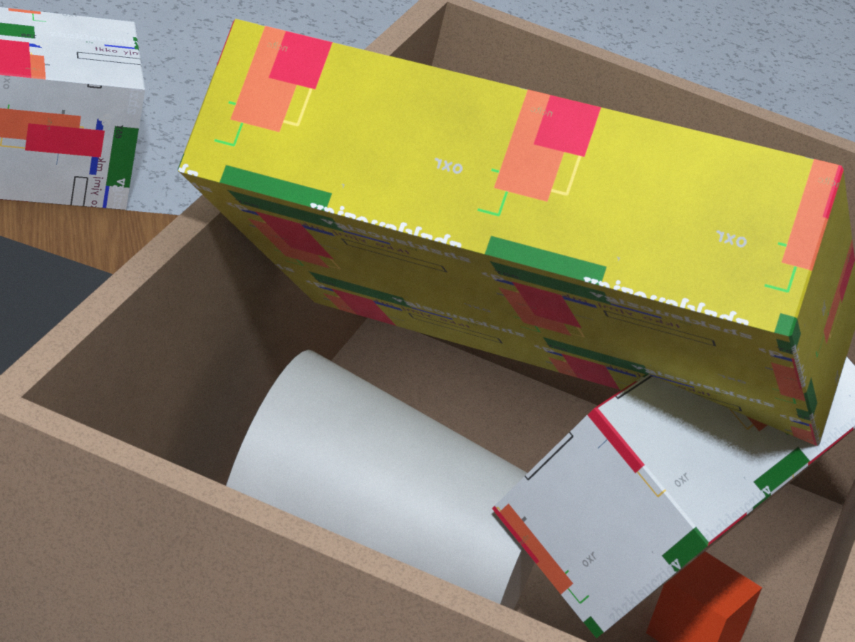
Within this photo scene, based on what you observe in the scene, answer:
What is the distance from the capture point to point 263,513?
584 mm

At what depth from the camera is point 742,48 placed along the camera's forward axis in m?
1.353

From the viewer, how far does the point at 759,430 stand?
73.8 centimetres

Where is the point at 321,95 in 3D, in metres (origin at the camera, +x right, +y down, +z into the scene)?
(-0.034, -0.072, 0.659)

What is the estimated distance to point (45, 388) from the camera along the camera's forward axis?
2.032 ft

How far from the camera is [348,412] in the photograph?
2.535 ft

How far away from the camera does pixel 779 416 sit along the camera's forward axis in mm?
721

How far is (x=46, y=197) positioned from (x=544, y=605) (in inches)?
13.39

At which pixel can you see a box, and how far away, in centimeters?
(534, 223), 63.1 centimeters

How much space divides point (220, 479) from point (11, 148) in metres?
0.236

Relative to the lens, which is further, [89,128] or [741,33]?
[741,33]

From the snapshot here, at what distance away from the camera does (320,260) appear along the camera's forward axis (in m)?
0.726

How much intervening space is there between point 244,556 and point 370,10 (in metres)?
0.739

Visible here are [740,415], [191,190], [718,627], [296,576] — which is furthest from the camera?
[191,190]

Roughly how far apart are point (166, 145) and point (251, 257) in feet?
1.096

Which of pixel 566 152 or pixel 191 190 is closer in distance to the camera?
pixel 566 152

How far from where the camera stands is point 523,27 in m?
0.893

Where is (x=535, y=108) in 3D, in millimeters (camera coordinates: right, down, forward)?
(34, -66, 641)
